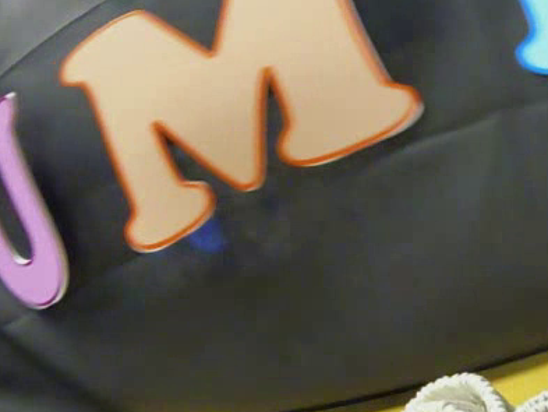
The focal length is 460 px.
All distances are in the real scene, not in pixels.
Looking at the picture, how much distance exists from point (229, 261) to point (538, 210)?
13.69 inches

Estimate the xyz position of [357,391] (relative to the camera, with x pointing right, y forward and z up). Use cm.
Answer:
(9.2, 52.6, -26.6)

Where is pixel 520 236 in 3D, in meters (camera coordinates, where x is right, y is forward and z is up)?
(0.249, 0.403, -0.033)

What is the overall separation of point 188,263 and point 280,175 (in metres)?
0.164

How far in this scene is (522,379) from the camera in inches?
16.54

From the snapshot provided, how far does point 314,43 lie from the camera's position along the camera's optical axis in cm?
44.4

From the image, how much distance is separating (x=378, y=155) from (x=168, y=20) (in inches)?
12.55

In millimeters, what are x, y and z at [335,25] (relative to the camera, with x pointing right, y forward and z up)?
(43, 437, 210)

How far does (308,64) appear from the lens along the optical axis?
449 mm

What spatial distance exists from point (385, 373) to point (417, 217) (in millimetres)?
228

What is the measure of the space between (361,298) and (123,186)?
0.324 m

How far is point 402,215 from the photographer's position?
446mm

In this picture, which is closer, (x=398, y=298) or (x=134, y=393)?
(x=398, y=298)

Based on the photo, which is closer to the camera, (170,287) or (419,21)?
(419,21)

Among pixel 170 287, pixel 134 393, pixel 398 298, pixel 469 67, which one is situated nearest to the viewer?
pixel 469 67

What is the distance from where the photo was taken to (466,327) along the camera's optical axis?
1.468 ft

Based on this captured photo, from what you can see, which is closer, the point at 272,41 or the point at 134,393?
the point at 272,41

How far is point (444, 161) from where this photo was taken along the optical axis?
0.423 meters

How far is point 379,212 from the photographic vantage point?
0.454 metres

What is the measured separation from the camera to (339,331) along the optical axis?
1.646 feet

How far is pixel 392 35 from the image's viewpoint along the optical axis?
1.391 ft

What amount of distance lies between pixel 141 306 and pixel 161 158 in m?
0.213

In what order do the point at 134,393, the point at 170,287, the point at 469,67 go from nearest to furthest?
1. the point at 469,67
2. the point at 170,287
3. the point at 134,393
